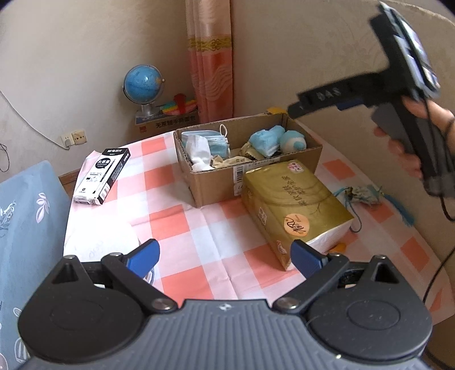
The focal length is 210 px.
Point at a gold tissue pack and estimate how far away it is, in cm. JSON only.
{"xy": [293, 205], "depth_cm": 23.9}
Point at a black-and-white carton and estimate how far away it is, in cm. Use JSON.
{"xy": [102, 170], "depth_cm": 37.0}
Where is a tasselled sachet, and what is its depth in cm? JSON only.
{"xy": [364, 193], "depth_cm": 30.1}
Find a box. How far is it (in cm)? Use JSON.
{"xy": [216, 187], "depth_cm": 30.1}
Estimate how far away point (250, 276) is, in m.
0.239
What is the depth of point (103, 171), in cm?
36.7
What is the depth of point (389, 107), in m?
0.140
